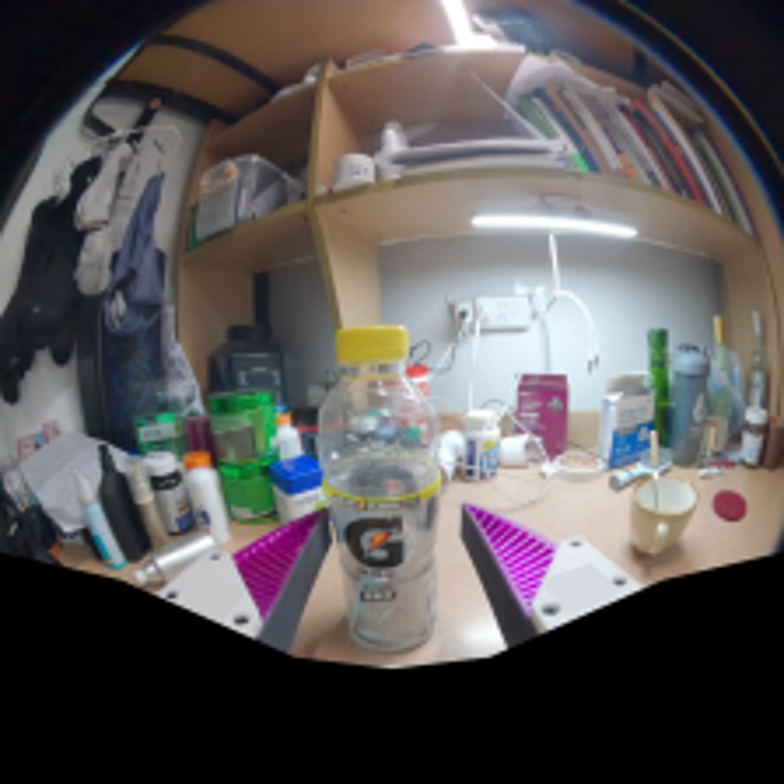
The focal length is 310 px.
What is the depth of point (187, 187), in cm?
50.3
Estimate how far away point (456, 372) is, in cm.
74.8
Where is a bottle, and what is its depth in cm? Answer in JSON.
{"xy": [383, 491], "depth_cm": 13.7}
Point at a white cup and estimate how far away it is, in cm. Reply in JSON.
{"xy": [351, 169], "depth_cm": 36.4}
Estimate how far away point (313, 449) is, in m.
0.488
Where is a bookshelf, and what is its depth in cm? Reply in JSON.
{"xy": [229, 271], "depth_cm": 67.8}
